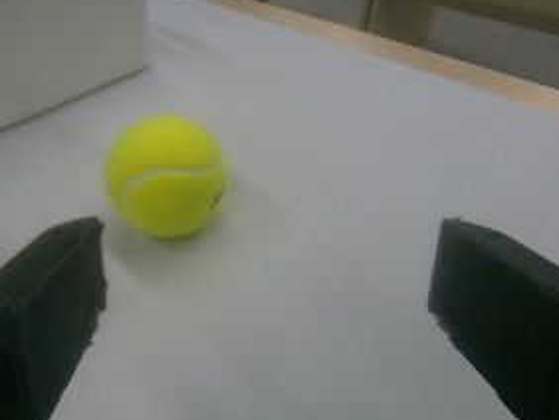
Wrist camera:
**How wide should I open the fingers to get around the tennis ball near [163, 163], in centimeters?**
about 6.4 centimeters

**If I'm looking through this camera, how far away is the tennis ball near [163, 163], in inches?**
about 8.4 inches

